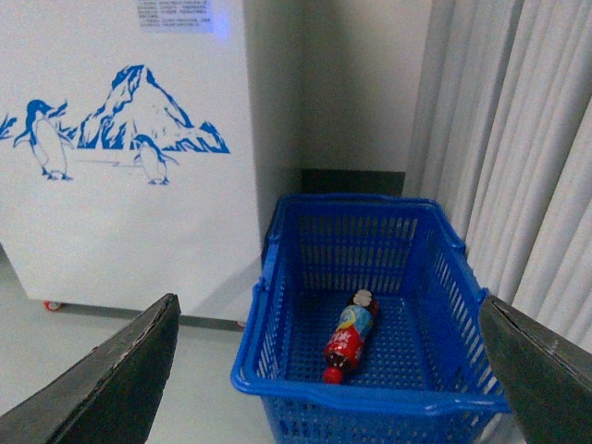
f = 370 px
From the camera's viewpoint, the farther of the bottle at [350, 335] and the spot at [516, 82] is the bottle at [350, 335].
Of the spot at [133, 425] and the spot at [105, 114], the one with the larger depth is the spot at [105, 114].
The spot at [360, 339] appears at a camera distance of 68.9 cm.
Ranking the spot at [429, 98] and the spot at [248, 67] by depth, the farther comes out as the spot at [429, 98].
From the lens, the spot at [405, 281] is about 81.4 cm away.
The distance of the bottle at [350, 335] from the spot at [516, 82] is about 47.7 cm.
